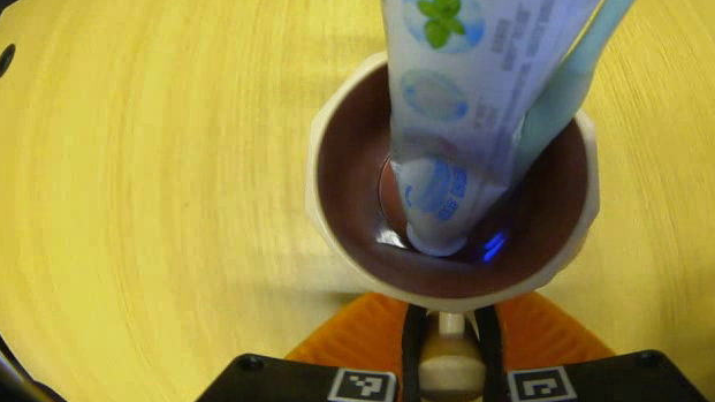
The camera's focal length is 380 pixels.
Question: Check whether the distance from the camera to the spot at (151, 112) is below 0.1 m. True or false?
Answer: false

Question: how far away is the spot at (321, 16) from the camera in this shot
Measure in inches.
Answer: Roughly 9.8 in from the viewpoint.

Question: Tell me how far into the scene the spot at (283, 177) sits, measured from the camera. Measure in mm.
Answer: 256 mm.

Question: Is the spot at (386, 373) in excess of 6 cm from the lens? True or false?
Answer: true

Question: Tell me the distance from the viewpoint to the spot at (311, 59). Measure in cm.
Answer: Approximately 25.0 cm.

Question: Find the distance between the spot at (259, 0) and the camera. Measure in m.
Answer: 0.259 m from the camera.

